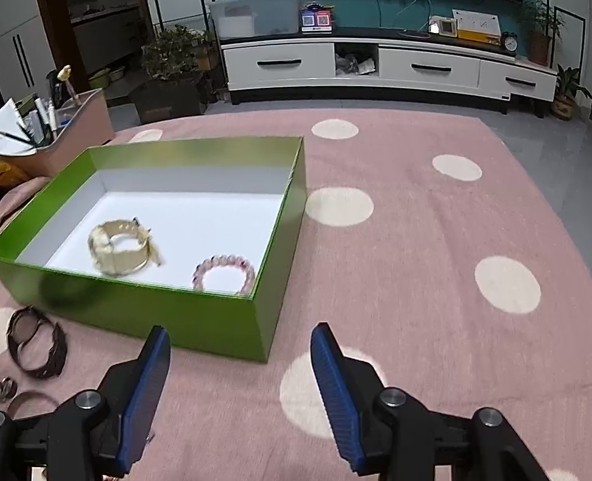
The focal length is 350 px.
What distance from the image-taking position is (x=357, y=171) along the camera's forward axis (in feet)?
1.368

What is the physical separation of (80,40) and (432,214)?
325.1 centimetres

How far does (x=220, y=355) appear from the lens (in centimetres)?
23.7

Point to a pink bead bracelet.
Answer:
(223,274)

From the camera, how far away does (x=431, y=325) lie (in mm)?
248

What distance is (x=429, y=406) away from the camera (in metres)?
0.199

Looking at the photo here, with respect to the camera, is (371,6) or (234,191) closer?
(234,191)

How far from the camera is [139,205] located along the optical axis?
38.6 centimetres

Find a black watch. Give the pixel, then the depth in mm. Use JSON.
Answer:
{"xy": [34, 342], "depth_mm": 237}

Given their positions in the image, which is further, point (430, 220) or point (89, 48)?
point (89, 48)

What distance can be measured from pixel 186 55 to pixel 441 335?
2046 millimetres

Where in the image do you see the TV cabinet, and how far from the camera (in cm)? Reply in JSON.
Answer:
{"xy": [386, 66], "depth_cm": 164.2}

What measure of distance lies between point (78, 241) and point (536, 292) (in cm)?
48.4

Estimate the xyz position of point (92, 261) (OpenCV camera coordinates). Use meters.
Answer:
(-0.211, 0.022, 0.314)

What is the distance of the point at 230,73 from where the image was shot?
1.720 m

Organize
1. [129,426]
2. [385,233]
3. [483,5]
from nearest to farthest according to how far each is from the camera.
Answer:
[129,426] < [385,233] < [483,5]

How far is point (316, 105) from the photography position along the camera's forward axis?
177.5 centimetres

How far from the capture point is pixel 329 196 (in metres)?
0.377

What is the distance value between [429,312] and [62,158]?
55.8 cm

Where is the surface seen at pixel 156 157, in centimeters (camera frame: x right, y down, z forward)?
(-15.9, -9.8, 36.7)

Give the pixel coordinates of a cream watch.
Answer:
(122, 246)
